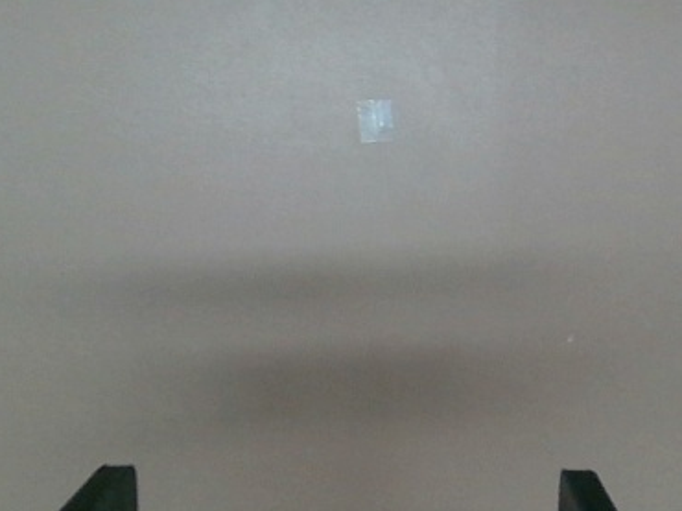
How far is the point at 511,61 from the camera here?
1.704ft

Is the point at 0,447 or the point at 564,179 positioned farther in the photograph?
the point at 0,447

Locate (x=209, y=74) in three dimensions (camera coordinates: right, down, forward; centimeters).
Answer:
(-9.6, -13.3, 52.6)

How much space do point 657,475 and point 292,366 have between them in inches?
12.07

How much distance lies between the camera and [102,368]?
0.563 meters

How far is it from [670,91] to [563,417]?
0.877ft

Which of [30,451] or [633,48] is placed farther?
[30,451]

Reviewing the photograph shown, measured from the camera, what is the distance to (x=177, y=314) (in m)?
0.555

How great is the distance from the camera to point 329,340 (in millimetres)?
556

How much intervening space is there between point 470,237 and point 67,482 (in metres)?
0.364

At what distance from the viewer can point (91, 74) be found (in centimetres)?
52.8

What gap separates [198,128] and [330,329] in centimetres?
18.1

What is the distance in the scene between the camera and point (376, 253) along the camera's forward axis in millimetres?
544

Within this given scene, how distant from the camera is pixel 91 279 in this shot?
0.552 m

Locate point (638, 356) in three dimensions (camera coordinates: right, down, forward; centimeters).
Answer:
(23.6, 8.0, 55.3)

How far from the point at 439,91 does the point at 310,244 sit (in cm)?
15.0

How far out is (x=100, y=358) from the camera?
562mm

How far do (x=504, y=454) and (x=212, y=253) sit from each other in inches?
10.90

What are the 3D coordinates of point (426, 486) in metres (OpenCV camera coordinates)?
(0.069, 0.182, 0.573)

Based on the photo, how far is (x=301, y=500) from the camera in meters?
0.577
